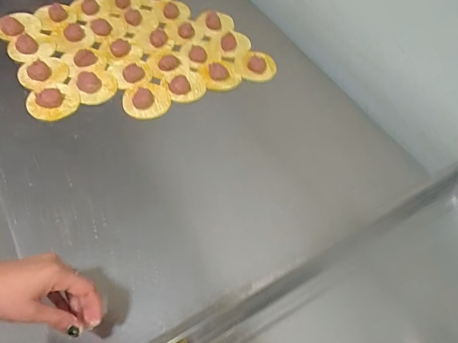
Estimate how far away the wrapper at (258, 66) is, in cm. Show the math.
Edges: (235, 66), (276, 66)
Real size: about 8.1 cm
Size in the image = 276 - 235 = 41 px
Focal length: about 380 px
Depth = focal length * real size / size in the image = 380 * 8.1 / 41 = 75.1 cm
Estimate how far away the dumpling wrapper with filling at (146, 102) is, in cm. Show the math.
Edges: (121, 101), (171, 101)
Real size: about 8.8 cm
Size in the image = 171 - 121 = 50 px
Depth = focal length * real size / size in the image = 380 * 8.8 / 50 = 66.9 cm
